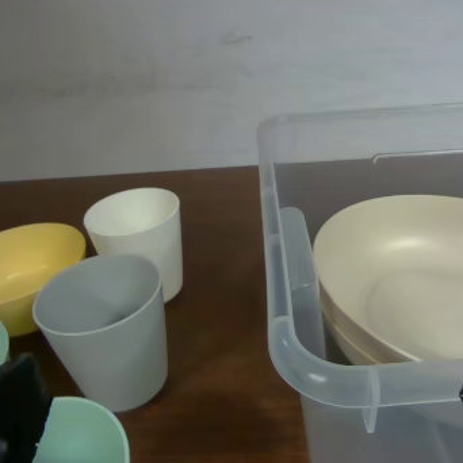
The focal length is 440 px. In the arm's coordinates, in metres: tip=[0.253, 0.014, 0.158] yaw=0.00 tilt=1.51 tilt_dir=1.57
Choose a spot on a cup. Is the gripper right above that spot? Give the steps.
Cup: at (133, 219)
Going straight down, the gripper lands: below the image
Gap right in the image ≈ -0.115 m
Gap up in the image ≈ 0.262 m
Image right, in the arm's axes = (cos(yaw), sin(yaw)) = (cos(0.00), sin(0.00)) = (1.000, 0.000)
Image up, in the arm's axes = (-sin(yaw), cos(yaw)) = (0.000, 1.000)
Move = gap right * image right + gap up * image up = -0.115 * (1.000, 0.000) + 0.262 * (0.000, 1.000) = (-0.115, 0.262) m
New position = tip + move = (0.253, 0.014) + (-0.115, 0.262) = (0.138, 0.276) m
Length of the move = sqrt((-0.115)^2 + 0.262^2) = 0.286 m
Lined up (within 0.02 m)? 0.286 >= 0.02, so no
